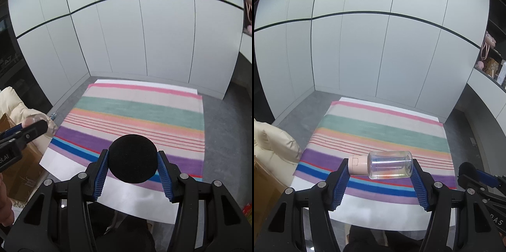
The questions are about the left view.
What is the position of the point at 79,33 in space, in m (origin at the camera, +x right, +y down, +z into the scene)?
(-0.617, -1.159, 1.090)

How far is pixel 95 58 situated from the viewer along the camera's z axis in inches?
52.99

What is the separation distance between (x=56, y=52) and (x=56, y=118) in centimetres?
79.0

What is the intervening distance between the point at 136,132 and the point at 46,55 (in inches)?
51.26

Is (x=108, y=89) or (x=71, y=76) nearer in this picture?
(x=108, y=89)

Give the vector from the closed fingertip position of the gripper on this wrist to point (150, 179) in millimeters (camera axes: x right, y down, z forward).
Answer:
(58, 113, 168)

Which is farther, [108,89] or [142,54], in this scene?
[142,54]

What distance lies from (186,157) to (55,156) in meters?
0.459

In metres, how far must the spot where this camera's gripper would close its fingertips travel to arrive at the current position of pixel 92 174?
0.061

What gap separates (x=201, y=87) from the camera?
1.031 metres

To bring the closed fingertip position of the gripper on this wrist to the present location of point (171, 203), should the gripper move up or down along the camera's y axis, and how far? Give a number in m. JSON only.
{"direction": "down", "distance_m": 0.171}

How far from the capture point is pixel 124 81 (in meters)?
0.590

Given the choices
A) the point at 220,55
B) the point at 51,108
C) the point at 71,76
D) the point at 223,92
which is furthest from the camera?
the point at 71,76

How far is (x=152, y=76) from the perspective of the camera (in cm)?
123.8

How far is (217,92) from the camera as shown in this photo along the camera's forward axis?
0.960 m

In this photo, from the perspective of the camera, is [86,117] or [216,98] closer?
[86,117]

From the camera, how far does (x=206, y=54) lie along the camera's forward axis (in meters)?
0.733

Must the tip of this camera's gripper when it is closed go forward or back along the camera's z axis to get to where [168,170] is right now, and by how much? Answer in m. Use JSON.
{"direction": "back", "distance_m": 0.049}

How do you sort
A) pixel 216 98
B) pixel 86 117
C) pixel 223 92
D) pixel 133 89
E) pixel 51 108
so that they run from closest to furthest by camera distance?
1. pixel 86 117
2. pixel 133 89
3. pixel 223 92
4. pixel 216 98
5. pixel 51 108

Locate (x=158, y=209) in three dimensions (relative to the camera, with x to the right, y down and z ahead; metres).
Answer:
(0.079, 0.215, 0.245)

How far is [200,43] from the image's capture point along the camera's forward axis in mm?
684

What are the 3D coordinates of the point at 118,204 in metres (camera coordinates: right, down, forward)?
(-0.023, 0.211, 0.270)

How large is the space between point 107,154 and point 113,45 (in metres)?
1.353

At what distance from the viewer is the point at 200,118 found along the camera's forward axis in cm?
38.0

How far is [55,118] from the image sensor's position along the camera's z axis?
4.043ft

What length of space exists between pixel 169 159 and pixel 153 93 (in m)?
0.299

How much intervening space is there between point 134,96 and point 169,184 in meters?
0.467
